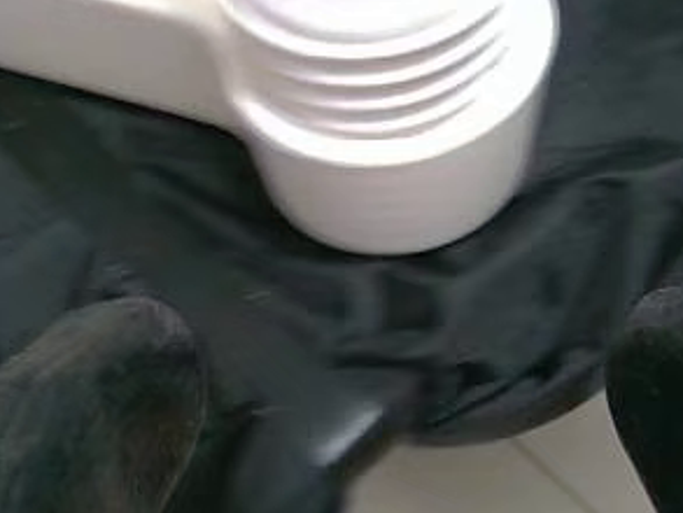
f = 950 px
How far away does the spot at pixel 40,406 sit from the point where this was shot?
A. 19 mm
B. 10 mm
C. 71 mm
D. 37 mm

C.

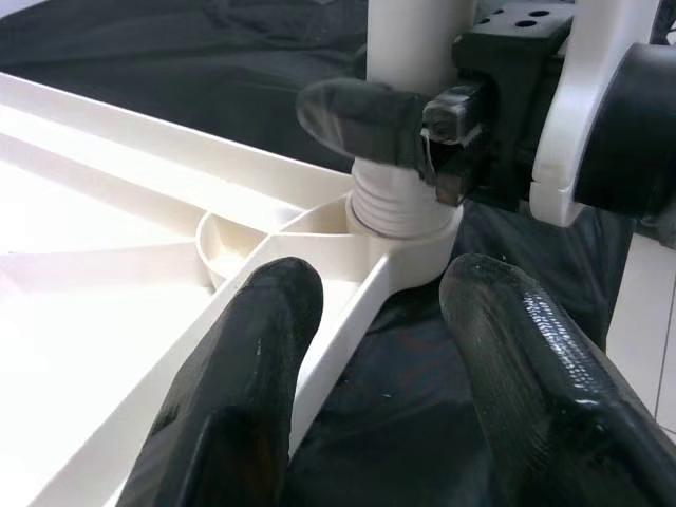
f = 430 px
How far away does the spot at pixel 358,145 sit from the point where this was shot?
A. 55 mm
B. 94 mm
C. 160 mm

C.

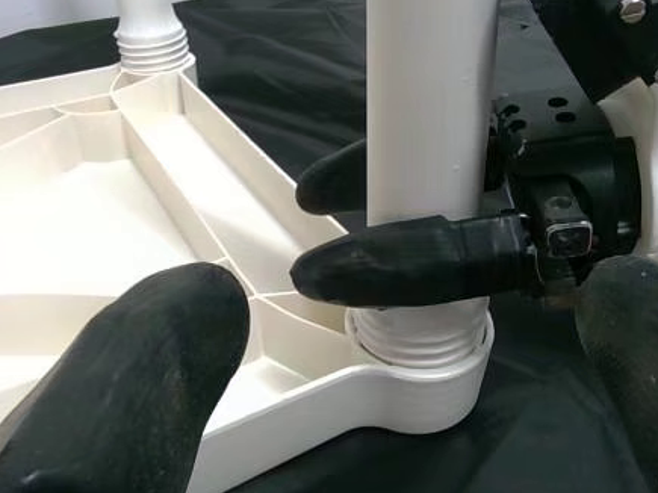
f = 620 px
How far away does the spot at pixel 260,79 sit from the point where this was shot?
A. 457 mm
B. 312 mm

A.

